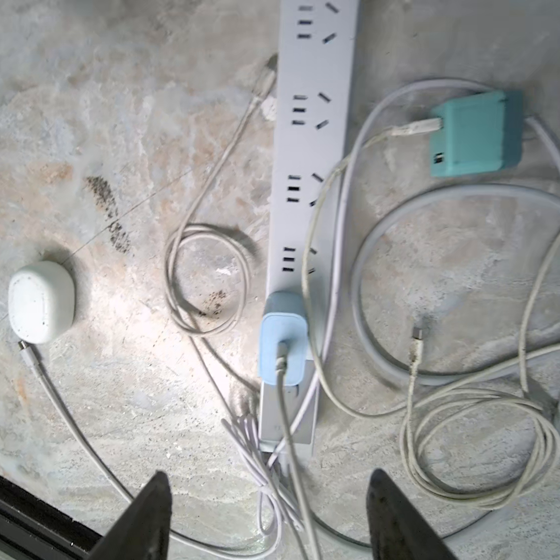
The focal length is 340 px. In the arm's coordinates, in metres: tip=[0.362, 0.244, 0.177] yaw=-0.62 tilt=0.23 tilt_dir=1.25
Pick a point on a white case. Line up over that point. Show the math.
White case: at (41, 301)
Going straight down, the gripper lands at: (276, 344)
Error right in the picture ≈ -0.176 m
Error up in the picture ≈ 0.008 m
Picture right, in the arm's axes = (cos(yaw), sin(yaw)) = (cos(-0.62), sin(-0.62)) = (0.814, -0.581)
Picture up, in the arm's axes = (-sin(yaw), cos(yaw)) = (0.581, 0.814)
Move = error right × picture right + error up × picture up = -0.176 × (0.814, -0.581) + 0.008 × (0.581, 0.814) = (-0.139, 0.109) m
Target = tip + move = (0.362, 0.244) + (-0.139, 0.109) = (0.223, 0.353) m
Distance to move = √((-0.139)² + 0.109²) = 0.177 m
Lined up already (within 0.02 m)? 0.177 ≥ 0.02, so no
